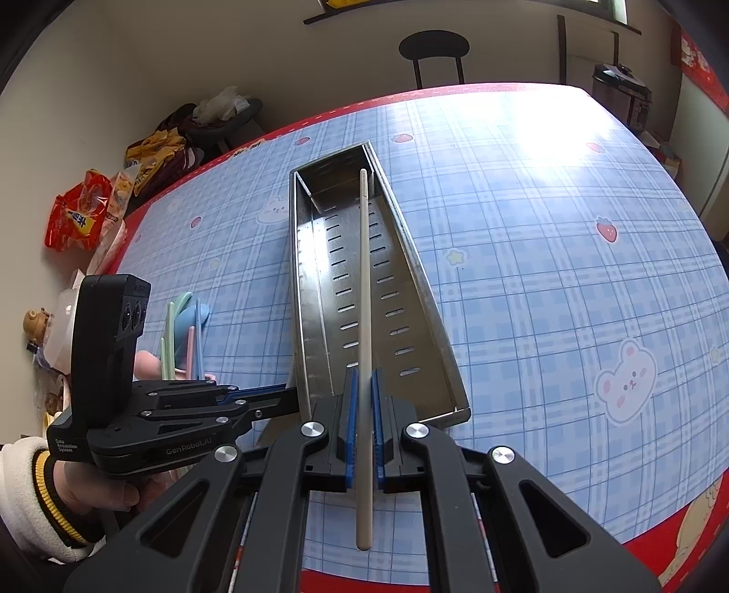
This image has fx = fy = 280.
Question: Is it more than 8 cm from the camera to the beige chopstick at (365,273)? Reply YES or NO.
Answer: YES

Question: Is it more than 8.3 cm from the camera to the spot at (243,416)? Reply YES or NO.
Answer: YES

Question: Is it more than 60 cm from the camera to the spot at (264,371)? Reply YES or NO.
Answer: NO

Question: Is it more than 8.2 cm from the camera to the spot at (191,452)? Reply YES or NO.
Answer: YES

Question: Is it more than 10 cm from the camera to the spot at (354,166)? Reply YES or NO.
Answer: YES

